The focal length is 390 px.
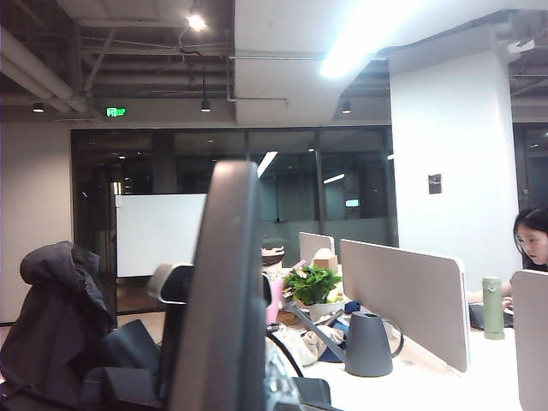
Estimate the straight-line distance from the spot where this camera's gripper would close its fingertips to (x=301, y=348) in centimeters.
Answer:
125.5

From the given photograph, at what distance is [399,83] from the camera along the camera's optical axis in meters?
4.12

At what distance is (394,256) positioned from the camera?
58.57 inches

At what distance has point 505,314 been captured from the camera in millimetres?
1612

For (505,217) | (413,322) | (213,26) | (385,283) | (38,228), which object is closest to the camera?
(413,322)

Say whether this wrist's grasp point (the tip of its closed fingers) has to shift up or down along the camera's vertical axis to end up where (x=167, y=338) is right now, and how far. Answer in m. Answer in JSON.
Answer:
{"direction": "down", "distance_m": 0.042}

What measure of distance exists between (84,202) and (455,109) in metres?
4.49

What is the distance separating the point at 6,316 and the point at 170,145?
2.84m

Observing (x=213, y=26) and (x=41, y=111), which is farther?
(x=41, y=111)

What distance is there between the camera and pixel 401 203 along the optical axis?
414.0 cm

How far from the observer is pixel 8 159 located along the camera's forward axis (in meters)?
4.83

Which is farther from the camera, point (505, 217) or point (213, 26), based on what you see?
point (213, 26)

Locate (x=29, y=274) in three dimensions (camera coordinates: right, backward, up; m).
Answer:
(-0.888, -1.392, -0.250)

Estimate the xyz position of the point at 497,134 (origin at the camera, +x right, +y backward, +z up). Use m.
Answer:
(1.922, -3.438, 0.617)

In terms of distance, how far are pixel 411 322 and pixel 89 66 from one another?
4.51 m

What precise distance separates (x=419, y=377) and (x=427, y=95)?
3.36m

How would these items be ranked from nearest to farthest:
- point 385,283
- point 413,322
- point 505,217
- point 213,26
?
point 413,322, point 385,283, point 505,217, point 213,26

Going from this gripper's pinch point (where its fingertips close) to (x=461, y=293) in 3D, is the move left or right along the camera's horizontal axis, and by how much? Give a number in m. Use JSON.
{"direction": "right", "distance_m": 0.515}

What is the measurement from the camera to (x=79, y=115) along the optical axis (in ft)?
16.23

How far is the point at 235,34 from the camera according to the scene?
3.46 meters

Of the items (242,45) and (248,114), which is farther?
(248,114)

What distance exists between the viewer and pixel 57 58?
4253 mm

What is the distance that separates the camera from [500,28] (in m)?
3.55

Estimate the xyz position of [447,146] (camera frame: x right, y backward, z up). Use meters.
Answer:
(1.627, -3.779, 0.555)

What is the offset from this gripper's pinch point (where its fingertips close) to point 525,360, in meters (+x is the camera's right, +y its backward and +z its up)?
(0.542, -0.748, -0.302)

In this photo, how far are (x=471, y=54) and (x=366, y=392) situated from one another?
138.72 inches

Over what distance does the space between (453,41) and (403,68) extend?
519 mm
